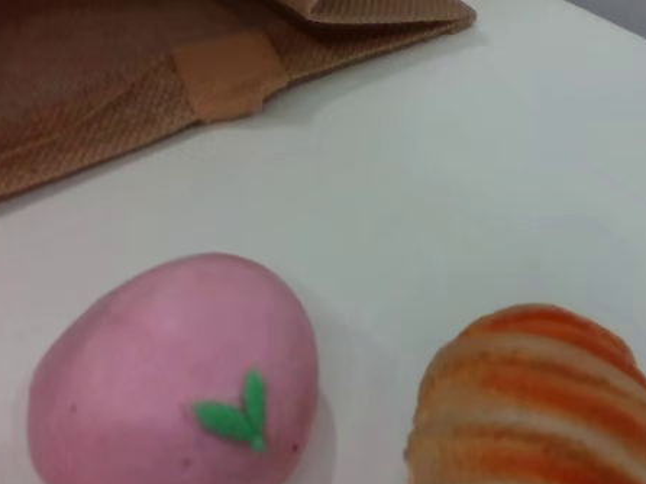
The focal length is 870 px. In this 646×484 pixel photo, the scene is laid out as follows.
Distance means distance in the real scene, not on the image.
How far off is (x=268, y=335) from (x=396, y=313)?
0.231 ft

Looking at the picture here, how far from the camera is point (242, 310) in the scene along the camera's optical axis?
0.623 feet

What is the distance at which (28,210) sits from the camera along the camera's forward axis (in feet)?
0.889

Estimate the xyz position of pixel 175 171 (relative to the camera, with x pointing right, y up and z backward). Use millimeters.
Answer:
(-48, 23, -286)

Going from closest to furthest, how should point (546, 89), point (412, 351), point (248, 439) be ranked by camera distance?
point (248, 439)
point (412, 351)
point (546, 89)

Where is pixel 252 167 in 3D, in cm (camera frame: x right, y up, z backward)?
(-2.3, 2.5, -28.9)

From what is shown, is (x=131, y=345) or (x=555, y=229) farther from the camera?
(x=555, y=229)

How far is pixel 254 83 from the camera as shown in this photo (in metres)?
0.305

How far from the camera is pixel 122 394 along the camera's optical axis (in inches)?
6.86

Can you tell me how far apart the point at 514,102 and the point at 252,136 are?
0.097m

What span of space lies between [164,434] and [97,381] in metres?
0.017

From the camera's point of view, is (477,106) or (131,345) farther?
(477,106)

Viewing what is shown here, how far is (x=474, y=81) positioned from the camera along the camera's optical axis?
32.6 centimetres

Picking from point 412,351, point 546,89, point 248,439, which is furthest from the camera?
point 546,89

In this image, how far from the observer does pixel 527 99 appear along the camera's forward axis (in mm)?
321

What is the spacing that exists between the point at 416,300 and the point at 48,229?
11.3cm

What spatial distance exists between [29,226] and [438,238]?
0.410 ft

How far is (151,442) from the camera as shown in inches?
6.79

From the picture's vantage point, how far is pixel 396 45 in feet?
1.092

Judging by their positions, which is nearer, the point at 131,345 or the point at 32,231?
the point at 131,345

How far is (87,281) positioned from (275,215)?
0.199 ft

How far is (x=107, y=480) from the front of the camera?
0.569 feet

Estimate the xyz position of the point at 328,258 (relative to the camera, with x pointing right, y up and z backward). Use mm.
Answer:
(2, -5, -265)
